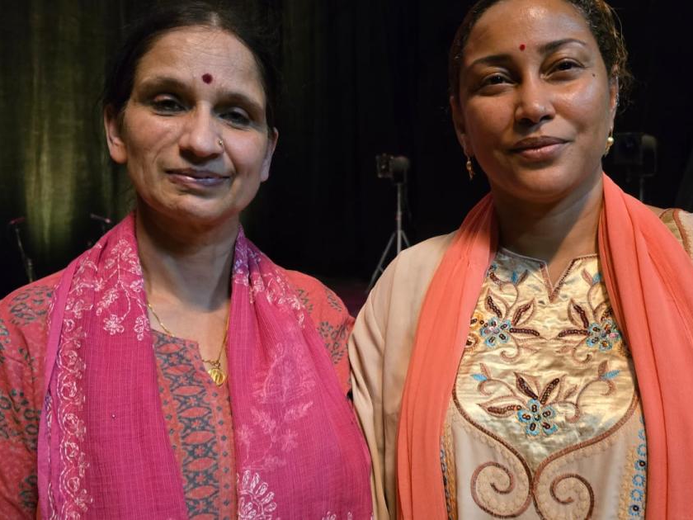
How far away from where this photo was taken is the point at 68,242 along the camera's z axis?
4.93 meters

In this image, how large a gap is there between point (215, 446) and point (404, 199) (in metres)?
4.46

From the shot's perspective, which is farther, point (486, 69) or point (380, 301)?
point (380, 301)

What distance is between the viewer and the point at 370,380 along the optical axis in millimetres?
1256

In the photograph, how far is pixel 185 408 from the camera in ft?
3.57

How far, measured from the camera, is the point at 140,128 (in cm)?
111

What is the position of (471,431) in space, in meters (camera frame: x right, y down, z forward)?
(0.22, 0.30, 1.06)

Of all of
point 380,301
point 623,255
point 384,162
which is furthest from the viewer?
point 384,162

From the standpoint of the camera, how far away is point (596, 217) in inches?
46.2

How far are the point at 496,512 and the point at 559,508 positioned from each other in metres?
0.10

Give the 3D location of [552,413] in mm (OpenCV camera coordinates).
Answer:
(342, 256, 1010)

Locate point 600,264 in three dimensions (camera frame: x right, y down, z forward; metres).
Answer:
(0.48, 0.01, 1.13)

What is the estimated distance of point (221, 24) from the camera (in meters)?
1.18

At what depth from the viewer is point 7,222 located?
4.64 m

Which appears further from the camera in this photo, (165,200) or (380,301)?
(380,301)

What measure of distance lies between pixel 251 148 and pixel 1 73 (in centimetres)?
427

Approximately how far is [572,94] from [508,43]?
15cm

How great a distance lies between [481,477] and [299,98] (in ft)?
16.9

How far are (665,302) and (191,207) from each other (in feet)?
2.71

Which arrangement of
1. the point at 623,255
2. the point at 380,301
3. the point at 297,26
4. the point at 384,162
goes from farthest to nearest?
the point at 297,26, the point at 384,162, the point at 380,301, the point at 623,255

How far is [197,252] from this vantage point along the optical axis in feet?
3.98

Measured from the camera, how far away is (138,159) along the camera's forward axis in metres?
1.12

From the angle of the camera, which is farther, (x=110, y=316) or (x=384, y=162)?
(x=384, y=162)
